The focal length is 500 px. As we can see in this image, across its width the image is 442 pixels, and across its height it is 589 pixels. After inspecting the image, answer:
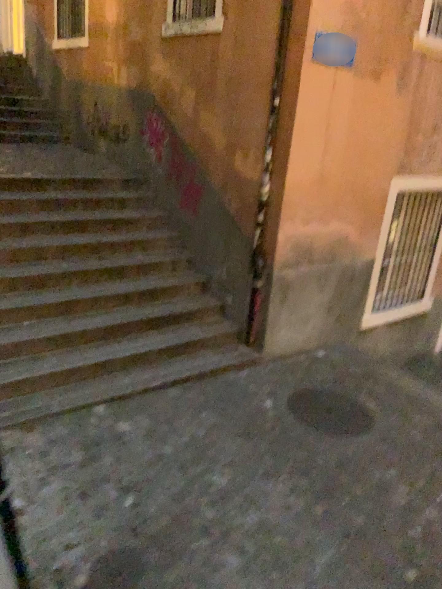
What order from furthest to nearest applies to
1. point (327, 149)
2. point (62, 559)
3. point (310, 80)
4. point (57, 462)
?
point (327, 149) > point (310, 80) > point (57, 462) > point (62, 559)

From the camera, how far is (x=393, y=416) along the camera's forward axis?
4102mm

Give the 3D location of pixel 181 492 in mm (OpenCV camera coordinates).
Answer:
(-234, 1250, 3031)

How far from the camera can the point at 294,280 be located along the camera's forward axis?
4.86 metres

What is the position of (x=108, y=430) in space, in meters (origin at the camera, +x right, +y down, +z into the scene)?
(-0.80, 1.02, 3.56)

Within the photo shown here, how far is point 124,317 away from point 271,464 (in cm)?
193

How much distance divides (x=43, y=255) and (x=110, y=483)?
2.60 metres

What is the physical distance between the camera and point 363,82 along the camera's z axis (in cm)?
461

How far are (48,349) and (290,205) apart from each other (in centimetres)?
244

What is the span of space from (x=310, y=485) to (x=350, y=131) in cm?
318

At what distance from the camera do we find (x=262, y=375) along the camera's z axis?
4.57 m

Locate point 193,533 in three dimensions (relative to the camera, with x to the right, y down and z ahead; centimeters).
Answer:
(-15, 136, 274)

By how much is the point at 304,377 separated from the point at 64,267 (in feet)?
8.16

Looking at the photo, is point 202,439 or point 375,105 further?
point 375,105

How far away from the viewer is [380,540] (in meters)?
2.88

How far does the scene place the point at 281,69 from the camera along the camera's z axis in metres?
4.11

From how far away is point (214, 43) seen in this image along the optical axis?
476 cm

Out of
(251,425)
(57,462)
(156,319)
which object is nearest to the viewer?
(57,462)

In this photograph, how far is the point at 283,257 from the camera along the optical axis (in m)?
4.69

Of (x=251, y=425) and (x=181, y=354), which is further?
(x=181, y=354)

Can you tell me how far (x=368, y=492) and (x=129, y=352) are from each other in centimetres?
220

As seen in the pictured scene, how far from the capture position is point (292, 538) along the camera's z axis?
279 cm

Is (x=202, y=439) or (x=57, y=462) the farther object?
(x=202, y=439)
